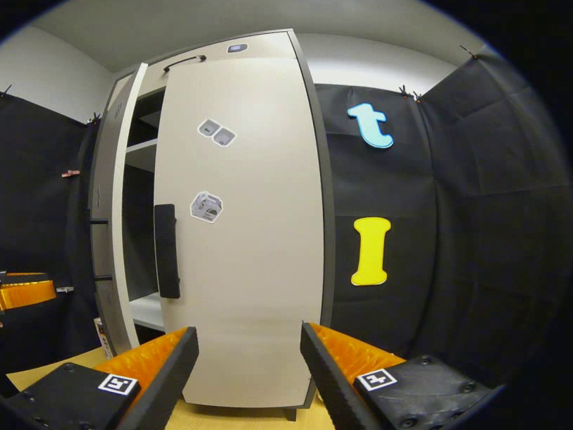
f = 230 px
further back: the spot at <201, 60> or the spot at <416, 271> ... the spot at <416, 271>
the spot at <53, 194> camera range ... 711 millimetres
viewer distance to the spot at <89, 329> ... 703 millimetres
Euclidean distance the spot at <201, 60> to the spot at <130, 156> ... 331 millimetres
